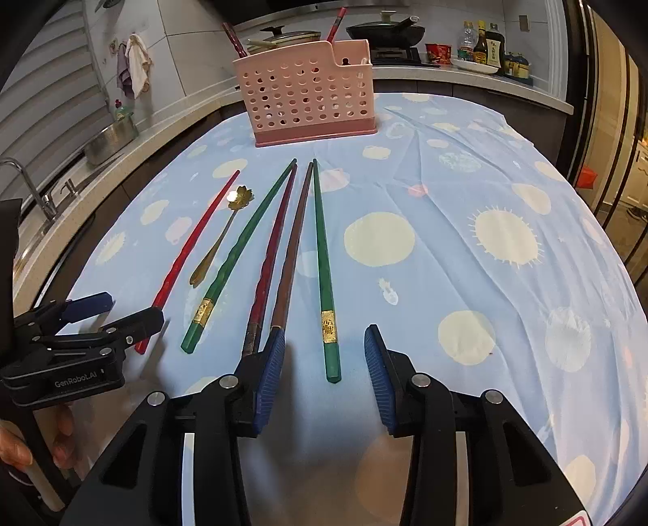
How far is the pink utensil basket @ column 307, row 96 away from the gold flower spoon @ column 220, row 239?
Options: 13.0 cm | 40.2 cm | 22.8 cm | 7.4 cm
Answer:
22.8 cm
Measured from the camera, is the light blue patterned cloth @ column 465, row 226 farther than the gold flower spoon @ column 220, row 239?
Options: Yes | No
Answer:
No
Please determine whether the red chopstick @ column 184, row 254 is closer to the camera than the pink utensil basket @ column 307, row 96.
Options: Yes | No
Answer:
Yes
